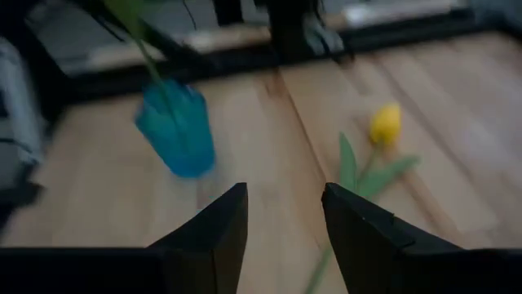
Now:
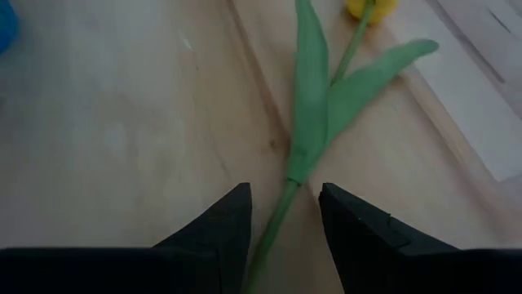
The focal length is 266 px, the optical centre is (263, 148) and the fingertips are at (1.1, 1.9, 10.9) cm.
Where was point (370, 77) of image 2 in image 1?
[381, 176]
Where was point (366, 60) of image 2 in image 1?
[383, 165]
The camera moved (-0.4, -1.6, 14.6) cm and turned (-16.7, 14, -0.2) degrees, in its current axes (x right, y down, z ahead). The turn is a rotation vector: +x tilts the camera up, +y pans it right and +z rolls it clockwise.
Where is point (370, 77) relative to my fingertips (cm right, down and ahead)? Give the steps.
In image 1: (381, 176)
Lens distortion: small
With the camera's turn undone = (381, 176) rotated by (16.7, -14, 0.2) degrees = (310, 98)
Parallax in x = 310 - 370 = -60 px
Pixels from centre = 310 - 263 = 47 px
Depth = (focal length * move right - pixels from centre * move ahead) / parallax = (266 * (-0.4) - 47 * 14.6) / (-60) = (-106.4 - 686.2) / (-60) = -792.6 / (-60) = 13.2 cm
Right of the camera = (x - centre x) * depth / focal length = (370 - 263) * 13.2 / 266 = 5.3 cm
Down from the camera = (y - centre y) * depth / focal length = (77 - 148) * 13.2 / 266 = -3.5 cm
From the fingertips = (right, down, depth) - fingertips = (5.3, -3.5, 13.2) - (1.1, 1.9, 10.9) = (4.2, -5.4, 2.3) cm
Between the fingers? no
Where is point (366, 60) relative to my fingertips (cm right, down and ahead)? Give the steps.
In image 1: (383, 165)
Lens distortion: small
With the camera's turn undone = (383, 165) rotated by (16.7, -14, 0.2) degrees = (313, 88)
Parallax in x = 313 - 366 = -53 px
Pixels from centre = 313 - 263 = 50 px
Depth = (focal length * move right - pixels from centre * move ahead) / parallax = (266 * (-0.4) - 50 * 14.6) / (-53) = (-106.4 - 730) / (-53) = -836.4 / (-53) = 15.8 cm
Right of the camera = (x - centre x) * depth / focal length = (366 - 263) * 15.8 / 266 = 6.1 cm
Down from the camera = (y - centre y) * depth / focal length = (60 - 148) * 15.8 / 266 = -5.2 cm
From the fingertips = (right, down, depth) - fingertips = (6.1, -5.2, 15.8) - (1.1, 1.9, 10.9) = (5.0, -7.1, 4.9) cm
Between the fingers? no
